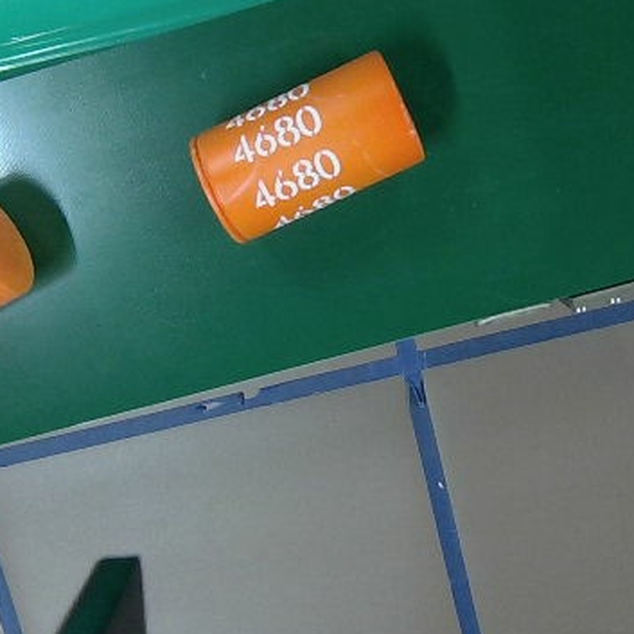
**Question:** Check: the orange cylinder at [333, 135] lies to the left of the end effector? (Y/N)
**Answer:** Y.

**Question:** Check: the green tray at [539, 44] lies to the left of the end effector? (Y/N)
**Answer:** N.

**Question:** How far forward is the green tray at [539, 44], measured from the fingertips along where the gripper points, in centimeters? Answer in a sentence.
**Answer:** The gripper's remaining advance to be level with the green tray at [539, 44] is 18.9 centimeters.

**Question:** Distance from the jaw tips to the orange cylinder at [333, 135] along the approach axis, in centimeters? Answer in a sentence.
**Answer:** The gripper's remaining advance to be level with the orange cylinder at [333, 135] is 15.5 centimeters.

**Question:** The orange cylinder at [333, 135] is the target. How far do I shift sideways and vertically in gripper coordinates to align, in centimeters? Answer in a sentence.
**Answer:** Aligning the claw with the orange cylinder at [333, 135] in the gripper frame takes 1.1 centimeters to the left and 9.0 centimeters up.

